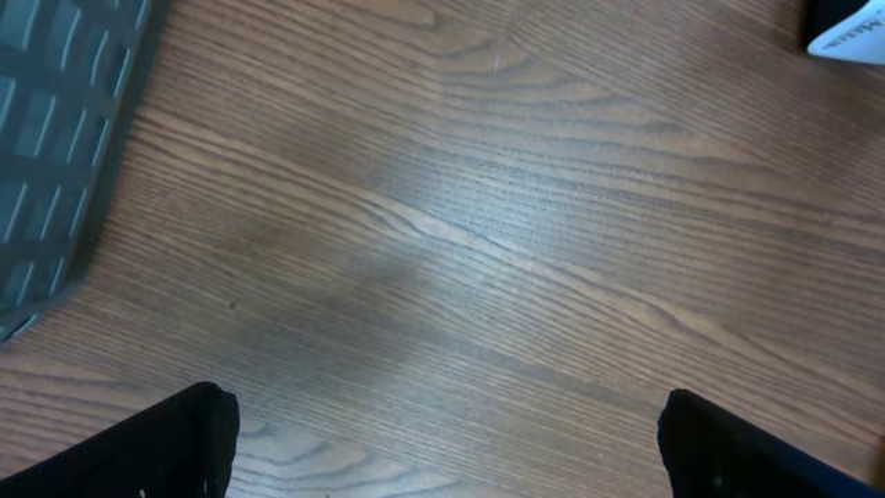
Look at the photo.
Query: L/R offset to the white barcode scanner from the tips?
Result: That's 25.6 cm right.
Query: Given the wrist camera frame, should the end effector be moved up or down to point directly at the white barcode scanner?
Result: Up, as the camera sees it.
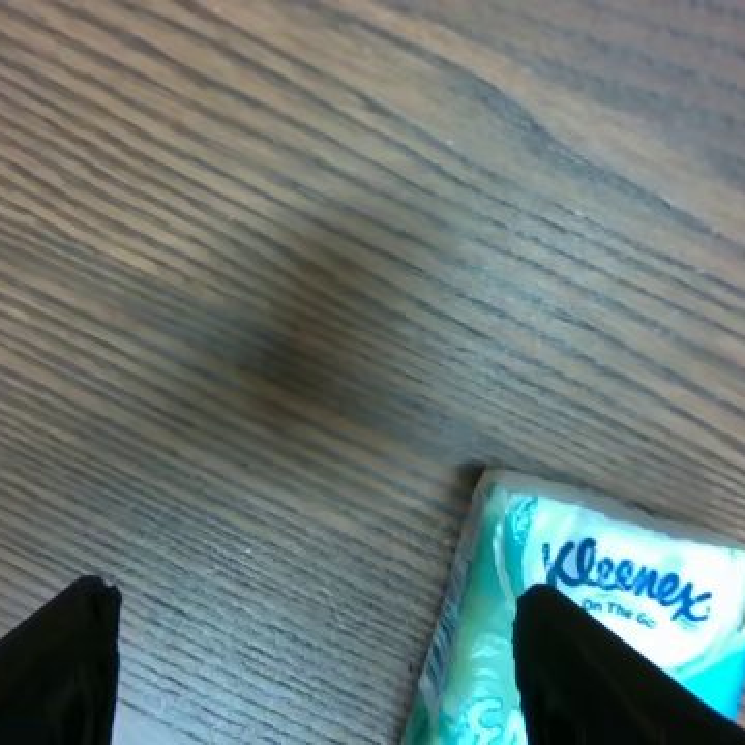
Query: L/R offset to the teal tissue pack from the tips?
Result: That's 5.9 cm right.
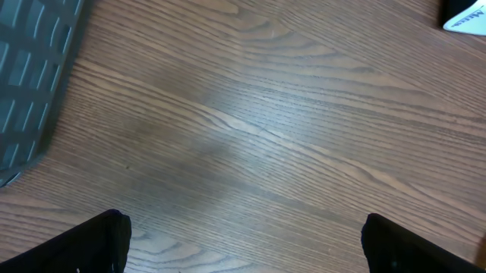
Query: L/R offset to the white barcode scanner from the tips?
Result: That's 25.7 cm right.
